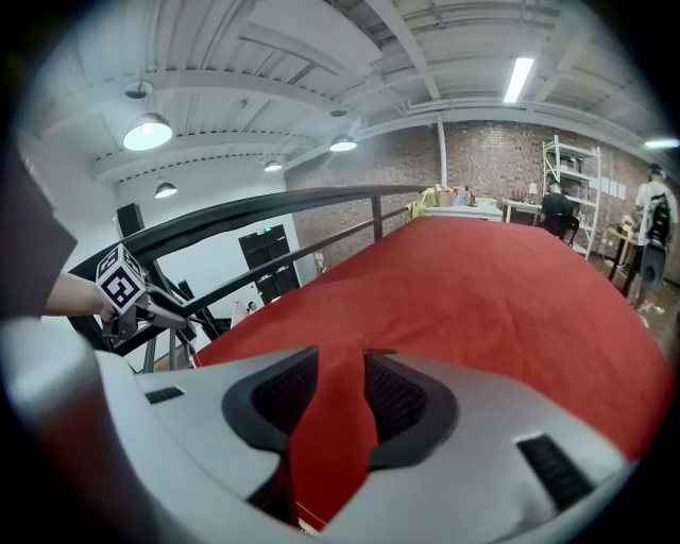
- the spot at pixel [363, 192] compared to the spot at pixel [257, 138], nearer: the spot at pixel [363, 192]
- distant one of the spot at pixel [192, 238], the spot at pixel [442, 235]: the spot at pixel [442, 235]
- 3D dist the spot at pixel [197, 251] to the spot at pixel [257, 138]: 344 centimetres
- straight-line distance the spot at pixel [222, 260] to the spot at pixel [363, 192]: 521 centimetres
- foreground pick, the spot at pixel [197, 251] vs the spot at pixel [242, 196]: the spot at pixel [197, 251]
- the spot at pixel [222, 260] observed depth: 437 centimetres
